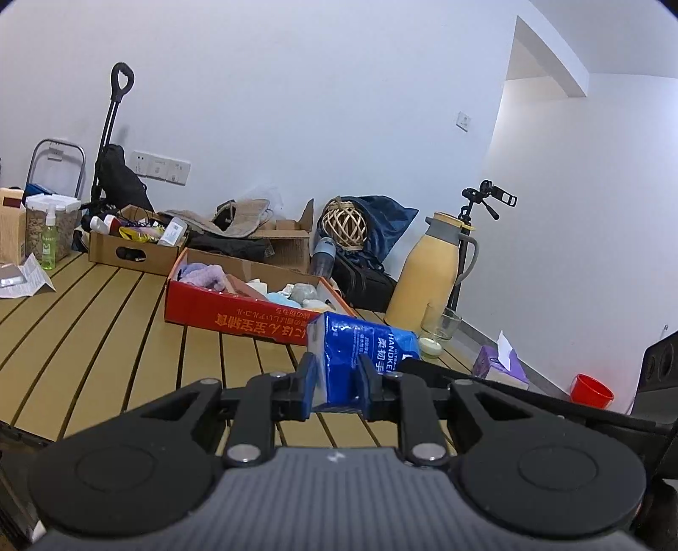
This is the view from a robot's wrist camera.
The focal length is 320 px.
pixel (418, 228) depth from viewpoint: 1.52m
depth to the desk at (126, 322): 0.41m
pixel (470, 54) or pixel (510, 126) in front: pixel (470, 54)
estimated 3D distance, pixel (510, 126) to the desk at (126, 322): 3.22m
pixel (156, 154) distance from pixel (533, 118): 2.94m
